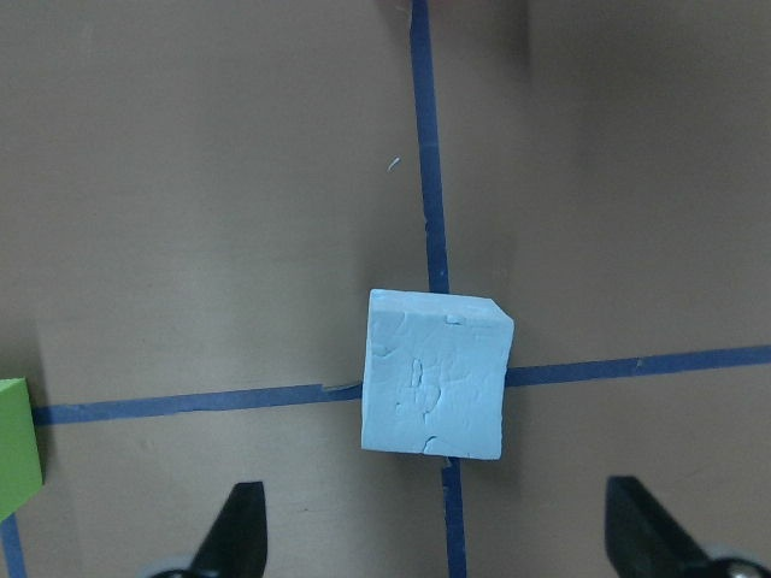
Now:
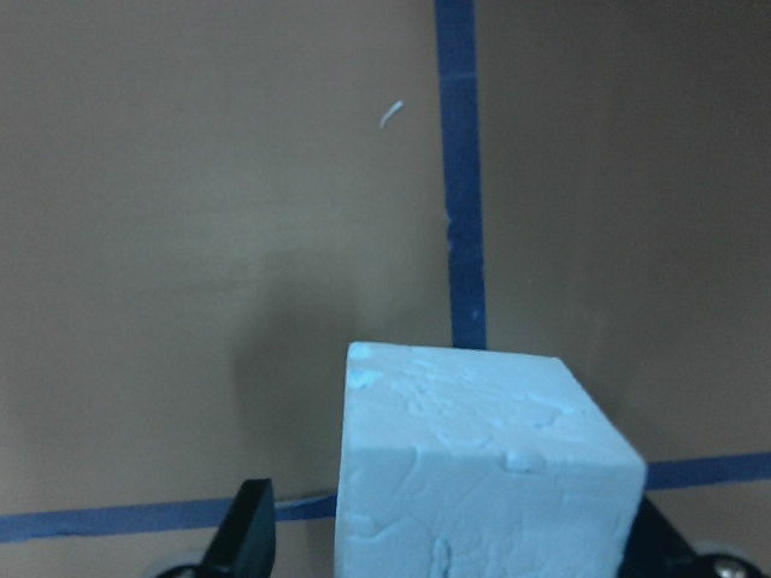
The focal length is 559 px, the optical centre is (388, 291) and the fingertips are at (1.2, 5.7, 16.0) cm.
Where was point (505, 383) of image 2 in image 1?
[455, 302]
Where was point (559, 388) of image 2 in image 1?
[483, 305]
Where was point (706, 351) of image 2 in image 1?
[578, 296]
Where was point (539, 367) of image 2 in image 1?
[476, 300]
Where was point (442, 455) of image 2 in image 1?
[417, 315]
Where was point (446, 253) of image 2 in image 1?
[425, 238]
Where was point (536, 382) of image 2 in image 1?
[472, 302]
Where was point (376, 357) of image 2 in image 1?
[386, 292]
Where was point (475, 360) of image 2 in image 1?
[441, 296]
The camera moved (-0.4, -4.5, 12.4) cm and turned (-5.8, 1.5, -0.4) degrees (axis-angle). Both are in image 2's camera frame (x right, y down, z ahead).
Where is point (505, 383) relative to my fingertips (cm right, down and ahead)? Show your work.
Same point in image 1: (455, 302)
Lens distortion: small
With the camera's turn undone = (455, 302) rotated by (5.8, -1.5, 0.4) degrees = (440, 246)
Disparity in y = 246 - 383 = -137 px
Pixels from centre = 246 - 291 = -45 px
Depth = (focal length × move down - pixels from centre × move ahead) / disparity = (559 × (-4.5) - (-45) × 12.4) / (-137) = (-2515.5 - (-558)) / (-137) = -1957.5 / (-137) = 14.3 cm
Right of the camera = (x - centre x) × depth / focal length = (505 - 388) × 14.3 / 559 = 3.0 cm
Down from the camera = (y - centre y) × depth / focal length = (383 - 291) × 14.3 / 559 = 2.4 cm
From the fingertips = (right, down, depth) - fingertips = (3.0, 2.4, 14.3) - (1.2, 5.7, 16.0) = (1.8, -3.3, -1.7) cm
Is that point where the fingertips would close? no
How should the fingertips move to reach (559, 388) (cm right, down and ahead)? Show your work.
Same point in image 1: (483, 305)
Lens distortion: small
With the camera's turn undone = (483, 305) rotated by (5.8, -1.5, 0.4) degrees = (468, 249)
Disparity in y = 249 - 388 = -139 px
Pixels from centre = 249 - 291 = -42 px
Depth = (focal length × move down - pixels from centre × move ahead) / disparity = (559 × (-4.5) - (-42) × 12.4) / (-139) = (-2515.5 - (-520.8)) / (-139) = -1994.7 / (-139) = 14.4 cm
Right of the camera = (x - centre x) × depth / focal length = (559 - 388) × 14.4 / 559 = 4.4 cm
Down from the camera = (y - centre y) × depth / focal length = (388 - 291) × 14.4 / 559 = 2.5 cm
From the fingertips = (right, down, depth) - fingertips = (4.4, 2.5, 14.4) - (1.2, 5.7, 16.0) = (3.2, -3.2, -1.6) cm
Is that point where the fingertips would close? no
